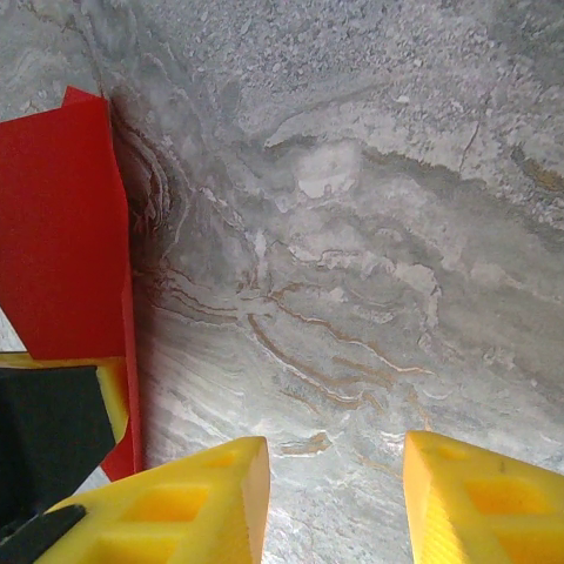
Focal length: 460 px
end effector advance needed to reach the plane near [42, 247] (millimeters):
108
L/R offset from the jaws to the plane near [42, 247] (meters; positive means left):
0.121
